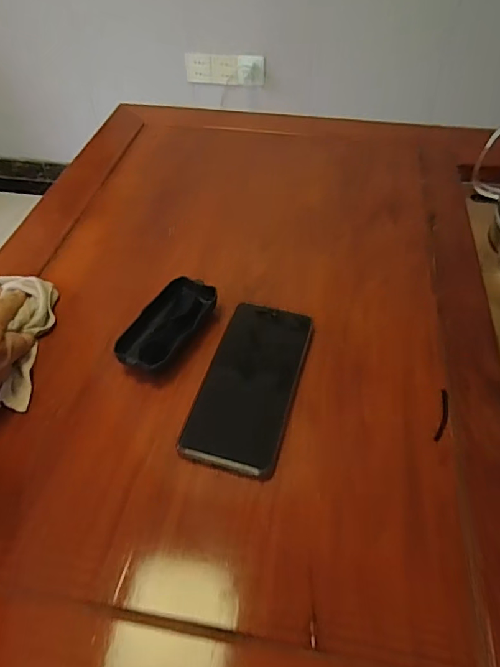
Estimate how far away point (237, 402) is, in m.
0.400
